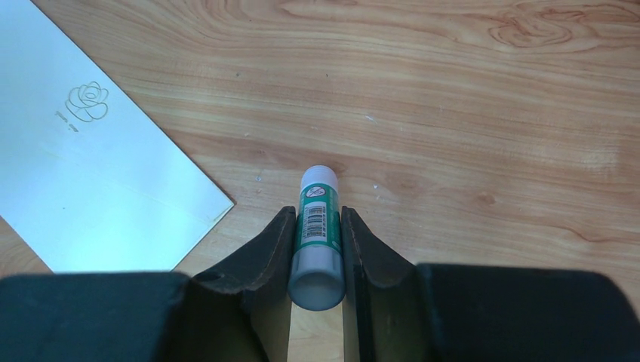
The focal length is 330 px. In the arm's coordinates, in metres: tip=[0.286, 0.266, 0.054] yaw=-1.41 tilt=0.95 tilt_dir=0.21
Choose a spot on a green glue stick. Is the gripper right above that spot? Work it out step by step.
Green glue stick: at (316, 279)
Where the gripper would land: (303, 218)
Error right in the picture ≈ 0.009 m
Error up in the picture ≈ -0.018 m
Picture right, in the arm's axes = (cos(yaw), sin(yaw)) = (cos(-1.41), sin(-1.41)) = (0.160, -0.987)
Picture up, in the arm's axes = (-sin(yaw), cos(yaw)) = (0.987, 0.160)
Move = error right · picture right + error up · picture up = 0.009 · (0.160, -0.987) + (-0.018) · (0.987, 0.160) = (-0.016, -0.012) m
Goal = tip + move = (0.286, 0.266) + (-0.016, -0.012) = (0.270, 0.254) m
Distance to move = √((-0.016)² + (-0.012)²) = 0.02000 m
Lined up (within 0.02 m)? 0.02000 ≥ 0.02, so no
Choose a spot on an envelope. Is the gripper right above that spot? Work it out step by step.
Envelope: at (112, 205)
Where the gripper would land: (303, 218)
Error right in the picture ≈ -0.124 m
Error up in the picture ≈ 0.006 m
Picture right, in the arm's axes = (cos(yaw), sin(yaw)) = (cos(-1.41), sin(-1.41)) = (0.160, -0.987)
Picture up, in the arm's axes = (-sin(yaw), cos(yaw)) = (0.987, 0.160)
Move = error right · picture right + error up · picture up = -0.124 · (0.160, -0.987) + 0.006 · (0.987, 0.160) = (-0.014, 0.123) m
Goal = tip + move = (0.286, 0.266) + (-0.014, 0.123) = (0.272, 0.389) m
Distance to move = √((-0.014)² + 0.123²) = 0.124 m
Lined up (within 0.02 m)? 0.124 ≥ 0.02, so no
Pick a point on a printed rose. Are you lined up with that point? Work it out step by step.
Printed rose: at (85, 105)
Where the gripper would land: (303, 218)
Error right in the picture ≈ -0.143 m
Error up in the picture ≈ 0.069 m
Picture right, in the arm's axes = (cos(yaw), sin(yaw)) = (cos(-1.41), sin(-1.41)) = (0.160, -0.987)
Picture up, in the arm's axes = (-sin(yaw), cos(yaw)) = (0.987, 0.160)
Move = error right · picture right + error up · picture up = -0.143 · (0.160, -0.987) + 0.069 · (0.987, 0.160) = (0.045, 0.152) m
Goal = tip + move = (0.286, 0.266) + (0.045, 0.152) = (0.331, 0.418) m
Distance to move = √(0.045² + 0.152²) = 0.159 m
Lined up (within 0.02 m)? 0.159 ≥ 0.02, so no
